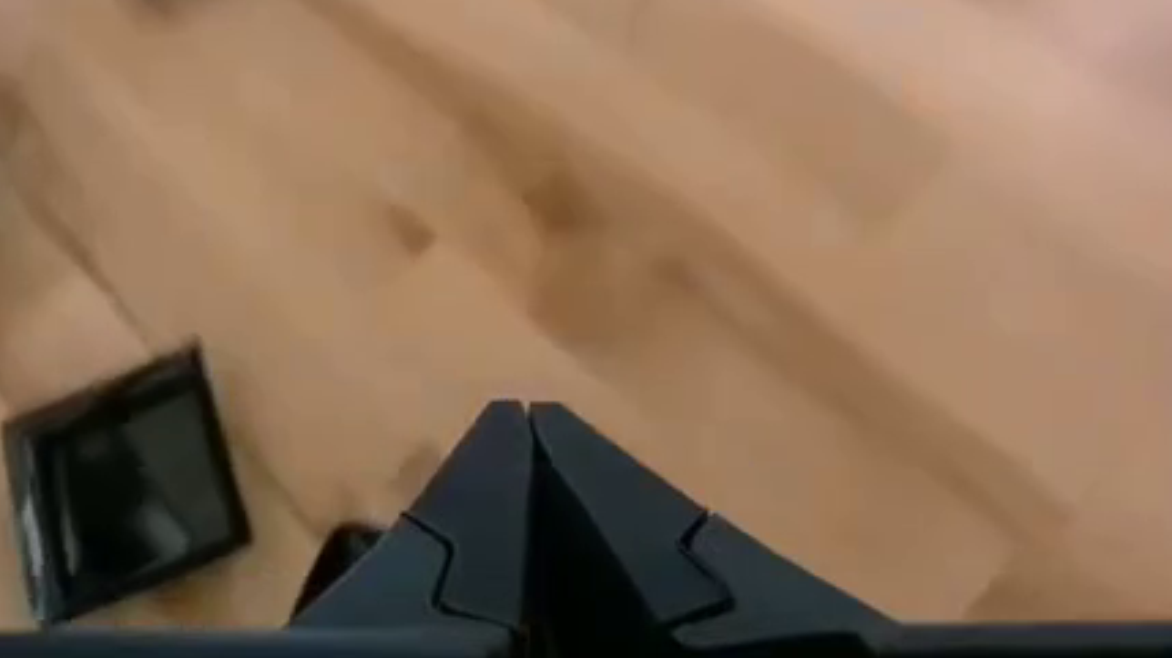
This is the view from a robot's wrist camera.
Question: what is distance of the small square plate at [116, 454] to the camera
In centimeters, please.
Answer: 25.7 centimeters

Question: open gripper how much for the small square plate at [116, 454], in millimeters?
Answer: 62 millimeters

